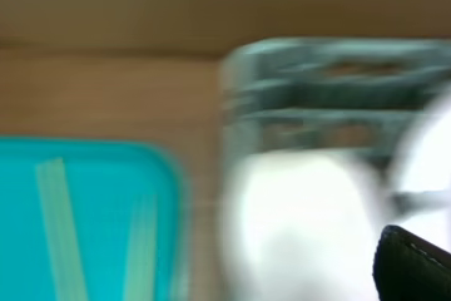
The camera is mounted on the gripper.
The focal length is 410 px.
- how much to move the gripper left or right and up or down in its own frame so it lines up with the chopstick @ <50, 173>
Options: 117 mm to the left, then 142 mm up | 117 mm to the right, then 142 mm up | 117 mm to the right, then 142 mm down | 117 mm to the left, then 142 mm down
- 117 mm to the left, then 142 mm down
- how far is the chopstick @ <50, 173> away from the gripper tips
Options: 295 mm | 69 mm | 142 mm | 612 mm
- 295 mm
